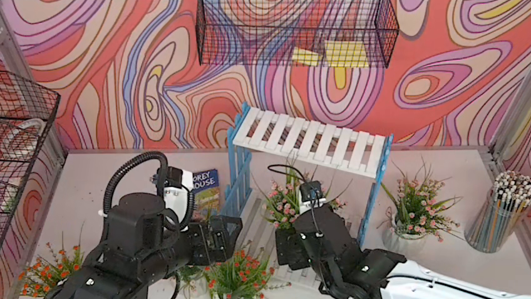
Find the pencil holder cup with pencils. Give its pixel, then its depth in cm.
(508, 195), 90.3 cm
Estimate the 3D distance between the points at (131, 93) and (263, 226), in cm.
54.9
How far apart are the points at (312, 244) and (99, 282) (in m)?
0.286
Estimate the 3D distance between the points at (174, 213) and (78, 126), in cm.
74.6
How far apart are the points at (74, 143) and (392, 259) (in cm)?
94.9
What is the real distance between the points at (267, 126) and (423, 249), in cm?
45.8
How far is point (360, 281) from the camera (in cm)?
61.3
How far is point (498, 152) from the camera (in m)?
1.263
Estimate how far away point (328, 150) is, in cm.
84.9
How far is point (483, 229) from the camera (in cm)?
99.7
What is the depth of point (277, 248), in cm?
79.3
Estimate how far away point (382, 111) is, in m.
1.188
